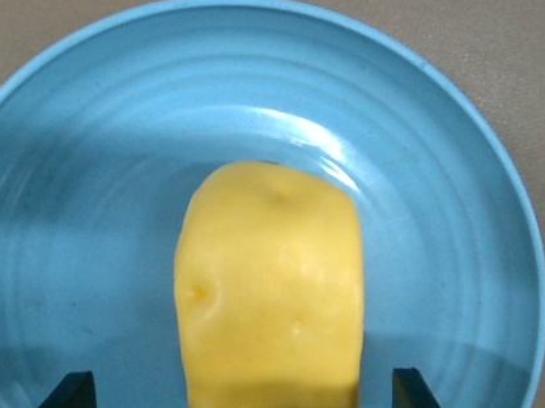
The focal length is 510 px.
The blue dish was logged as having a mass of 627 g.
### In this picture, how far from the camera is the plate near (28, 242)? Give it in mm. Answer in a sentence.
The camera is separated from the plate near (28, 242) by 165 mm.

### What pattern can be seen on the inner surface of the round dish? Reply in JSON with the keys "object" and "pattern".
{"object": "blue plate", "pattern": "concentric rings"}

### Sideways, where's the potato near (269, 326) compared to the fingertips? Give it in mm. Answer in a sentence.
Laterally, the potato near (269, 326) lies away from the gripper tips by 8 mm right.

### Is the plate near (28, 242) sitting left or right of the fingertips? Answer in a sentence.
From the hand's current position, the plate near (28, 242) is to the left.

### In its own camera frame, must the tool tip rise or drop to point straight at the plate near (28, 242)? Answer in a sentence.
Judging by the wrist camera, the tool tip reaches alignment with the plate near (28, 242) by moving up.

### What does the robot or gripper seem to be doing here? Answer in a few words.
Possibly picking up or placing the yellow object

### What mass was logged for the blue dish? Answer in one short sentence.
The blue dish's logged mass is 627 g.

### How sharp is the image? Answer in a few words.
Slightly soft and blurry

